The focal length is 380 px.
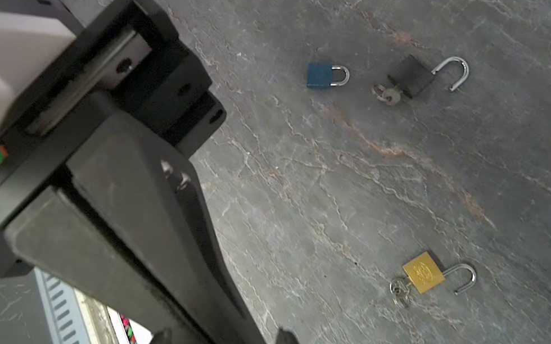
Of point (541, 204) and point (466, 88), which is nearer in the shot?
point (541, 204)

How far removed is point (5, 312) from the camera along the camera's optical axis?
1.352 ft

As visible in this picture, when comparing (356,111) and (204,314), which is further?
(356,111)

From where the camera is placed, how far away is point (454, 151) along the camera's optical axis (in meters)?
0.377

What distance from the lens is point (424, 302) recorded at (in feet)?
1.176

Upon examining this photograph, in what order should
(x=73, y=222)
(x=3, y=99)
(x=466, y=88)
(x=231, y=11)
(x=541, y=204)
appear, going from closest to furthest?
(x=3, y=99) → (x=73, y=222) → (x=541, y=204) → (x=466, y=88) → (x=231, y=11)

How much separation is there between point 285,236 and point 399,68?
7.51 inches

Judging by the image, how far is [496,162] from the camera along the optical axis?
14.57 inches

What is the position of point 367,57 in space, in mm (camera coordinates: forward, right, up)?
(406, 93, 114)

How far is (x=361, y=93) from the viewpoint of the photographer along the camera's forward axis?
0.400 metres

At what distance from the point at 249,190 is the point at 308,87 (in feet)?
0.392

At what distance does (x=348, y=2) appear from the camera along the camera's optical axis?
0.420 meters

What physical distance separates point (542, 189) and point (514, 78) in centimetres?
9.7

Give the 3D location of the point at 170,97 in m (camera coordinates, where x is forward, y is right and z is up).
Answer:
(0.133, -0.039, 0.026)

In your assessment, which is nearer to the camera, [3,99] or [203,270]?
[3,99]

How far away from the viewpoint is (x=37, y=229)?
0.315 feet

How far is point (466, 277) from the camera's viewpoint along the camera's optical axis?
35.8 centimetres

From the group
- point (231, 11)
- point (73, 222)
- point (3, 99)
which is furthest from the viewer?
point (231, 11)

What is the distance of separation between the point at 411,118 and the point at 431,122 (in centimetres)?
1.7

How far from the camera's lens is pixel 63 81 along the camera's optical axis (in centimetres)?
10.3

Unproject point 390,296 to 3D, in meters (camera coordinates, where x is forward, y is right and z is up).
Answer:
(0.363, 0.097, -0.101)

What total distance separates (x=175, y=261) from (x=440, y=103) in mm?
348
